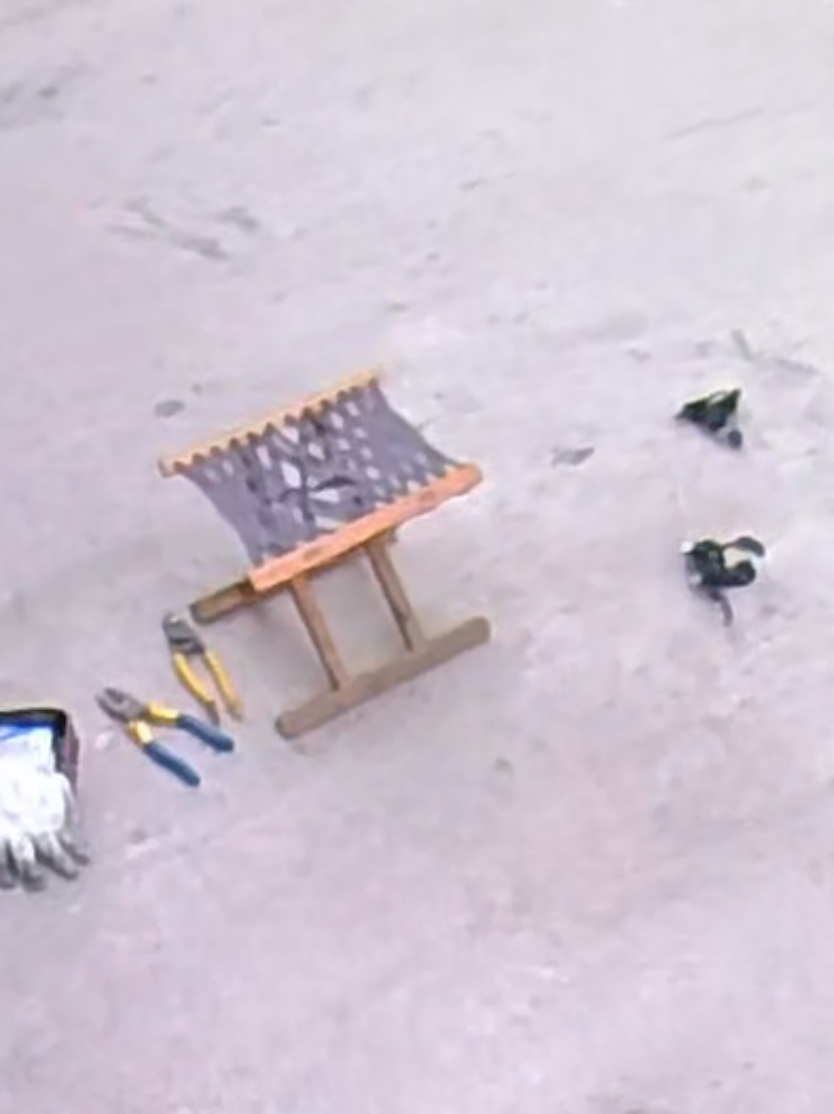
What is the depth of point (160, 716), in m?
1.93
